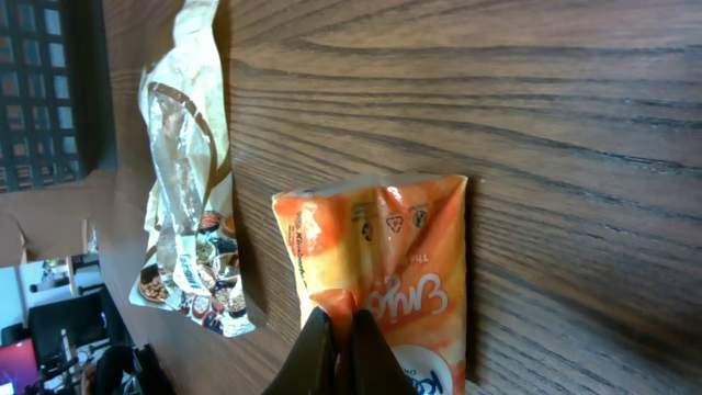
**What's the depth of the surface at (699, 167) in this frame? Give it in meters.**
Around 0.071 m.

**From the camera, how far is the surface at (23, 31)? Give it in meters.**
0.389 m or so.

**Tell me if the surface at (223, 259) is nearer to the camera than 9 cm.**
Nope

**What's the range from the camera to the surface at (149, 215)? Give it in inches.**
Roughly 11.7 in from the viewpoint.

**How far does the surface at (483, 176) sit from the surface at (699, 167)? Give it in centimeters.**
Approximately 4.6 cm.

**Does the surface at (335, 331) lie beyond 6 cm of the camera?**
Yep

